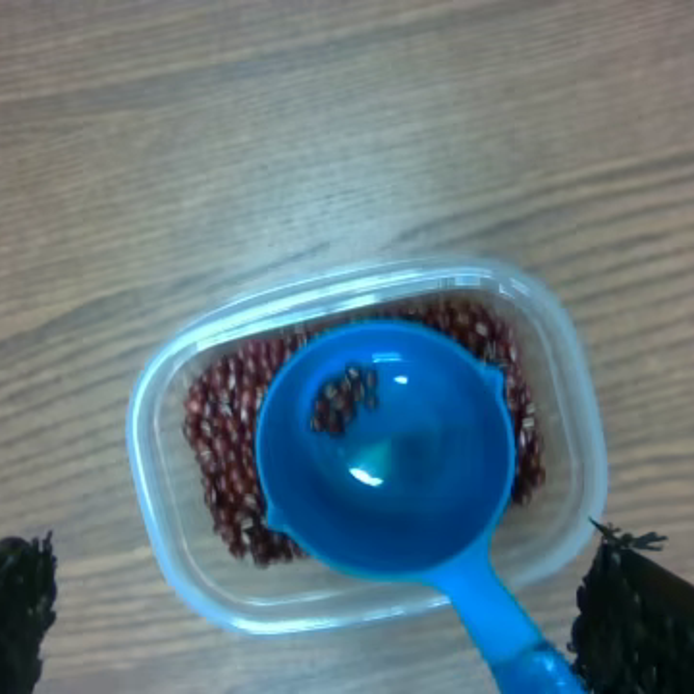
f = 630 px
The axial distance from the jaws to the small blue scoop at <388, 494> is 13.2cm.
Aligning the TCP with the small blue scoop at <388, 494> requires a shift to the right.
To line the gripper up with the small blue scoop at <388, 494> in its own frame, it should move 2.5cm right and 8.9cm down.
